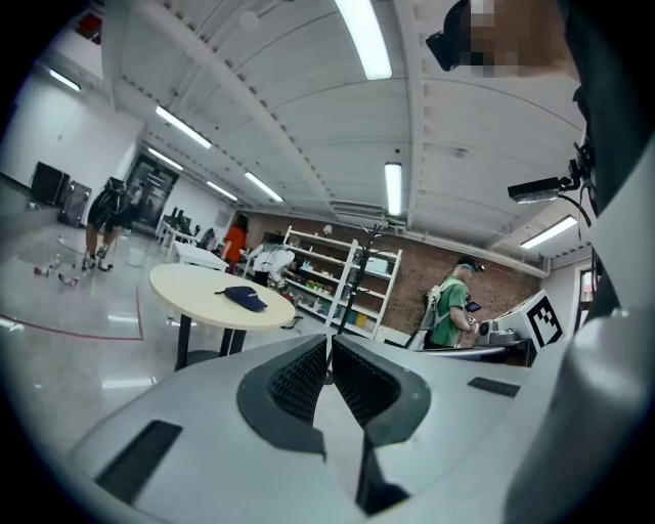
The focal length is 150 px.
Estimate how far from the lens the spot at pixel (405,211) is. Answer in feet. Tell me briefly.
Estimated at 10.3 ft.

In terms of distance to the camera, which is greater: the spot at pixel (337,117) or the spot at pixel (415,300)? Answer in a sentence.
The spot at pixel (415,300) sits farther back.

What's the z-distance of the spot at pixel (434,212) from the camera in feet? Answer in a sentence.
I'd say 8.9 ft.

The spot at pixel (383,131) — depth in feet? Answer in a sentence.
I'd estimate 5.0 ft.

camera to the spot at pixel (278,191) distance pls
Answer in feet. Tell me briefly.
Estimated at 14.6 ft.

Distance of the spot at pixel (340,216) from the lens in feet? Tell me briefly.
Depth: 12.9 ft.

For the log: distance between the spot at pixel (415,300) and the spot at pixel (337,117) in feet? Tell me briefly.
12.1 ft

